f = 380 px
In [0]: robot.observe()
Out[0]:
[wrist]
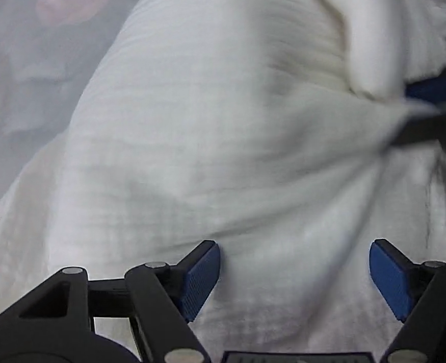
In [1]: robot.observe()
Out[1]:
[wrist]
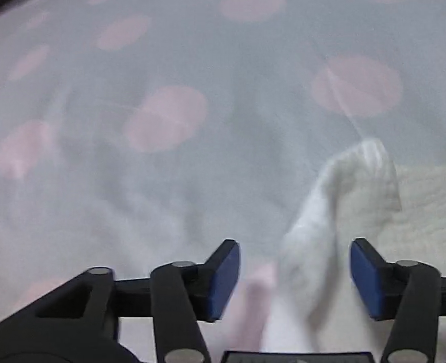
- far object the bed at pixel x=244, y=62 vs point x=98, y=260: The bed at pixel x=244, y=62.
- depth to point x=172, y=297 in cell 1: 0.09 metres.
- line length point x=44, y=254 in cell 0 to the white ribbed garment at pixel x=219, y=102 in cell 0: 0.14 metres.
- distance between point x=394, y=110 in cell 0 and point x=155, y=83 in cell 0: 0.10 metres.
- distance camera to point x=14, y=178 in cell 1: 0.31 metres.
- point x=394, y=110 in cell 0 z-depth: 0.15 metres.
